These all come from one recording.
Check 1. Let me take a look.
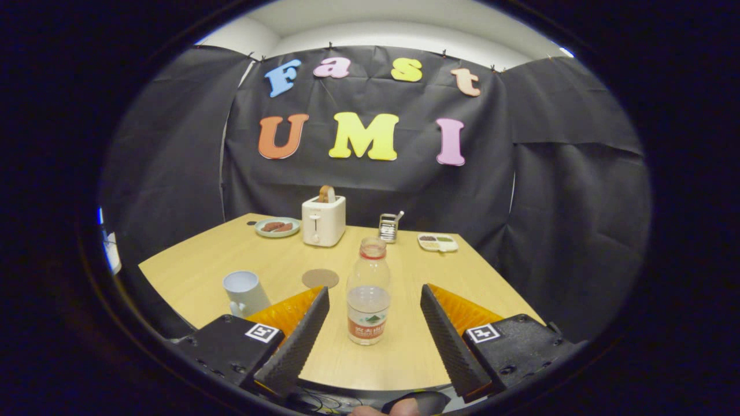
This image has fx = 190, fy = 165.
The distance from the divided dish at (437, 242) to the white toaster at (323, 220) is 41.1 cm.
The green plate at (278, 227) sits 70.2 cm from the camera.
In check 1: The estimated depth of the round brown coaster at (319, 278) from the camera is 44.6 cm.
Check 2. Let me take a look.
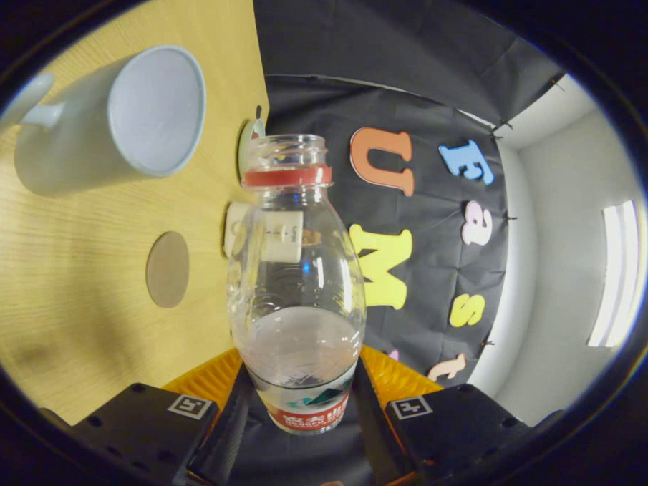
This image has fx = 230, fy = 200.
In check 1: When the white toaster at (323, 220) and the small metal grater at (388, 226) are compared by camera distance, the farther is the small metal grater.
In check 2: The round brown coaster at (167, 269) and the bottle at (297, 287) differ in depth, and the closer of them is the bottle.
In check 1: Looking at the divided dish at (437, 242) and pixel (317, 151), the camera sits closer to the divided dish at (437, 242).
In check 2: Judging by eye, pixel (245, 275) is 8.4 cm from the camera.
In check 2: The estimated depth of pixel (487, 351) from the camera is 116.3 cm.
